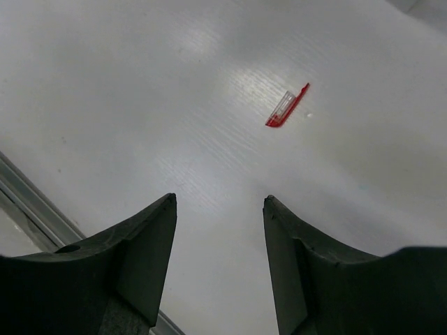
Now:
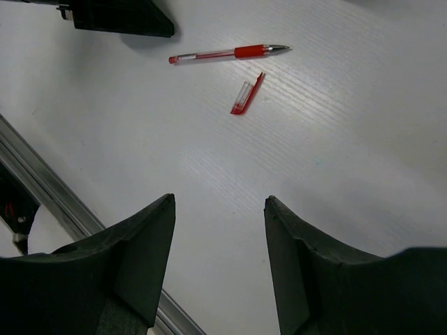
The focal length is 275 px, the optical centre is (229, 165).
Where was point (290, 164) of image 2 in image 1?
[330, 187]
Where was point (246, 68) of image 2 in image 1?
[289, 76]
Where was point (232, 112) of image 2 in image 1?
[268, 123]
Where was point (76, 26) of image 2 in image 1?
moved
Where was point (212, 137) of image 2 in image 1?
[239, 149]
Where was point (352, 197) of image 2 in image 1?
[395, 226]
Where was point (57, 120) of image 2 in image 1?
[26, 106]
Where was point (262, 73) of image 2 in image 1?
[308, 84]
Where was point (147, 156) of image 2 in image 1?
[151, 163]
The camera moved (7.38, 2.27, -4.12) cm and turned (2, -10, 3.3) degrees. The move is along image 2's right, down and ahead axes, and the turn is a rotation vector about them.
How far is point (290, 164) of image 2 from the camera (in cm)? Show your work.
Same point in image 1: (330, 187)
Lens distortion: small
With the camera's turn undone = (330, 187) rotated by (-2, 10, -3.3) degrees = (391, 191)
Shift in x = 391 - 290 = 101 px
Pixels from centre = 391 - 229 = 162 px
Depth = (focal length · move right - pixels from centre · move ahead) / shift = (275 · 7.38 - 162 · (-4.12)) / 101 = (2029.5 - (-667.44)) / 101 = 2696.94 / 101 = 26.7 cm
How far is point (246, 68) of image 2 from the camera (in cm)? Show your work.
Same point in image 1: (289, 76)
Lens distortion: small
With the camera's turn undone = (289, 76) rotated by (-2, 10, -3.3) degrees = (335, 77)
Shift in x = 335 - 246 = 89 px
Pixels from centre = 335 - 229 = 106 px
Depth = (focal length · move right - pixels from centre · move ahead) / shift = (275 · 7.38 - 106 · (-4.12)) / 89 = (2029.5 - (-436.72)) / 89 = 2466.22 / 89 = 27.7 cm
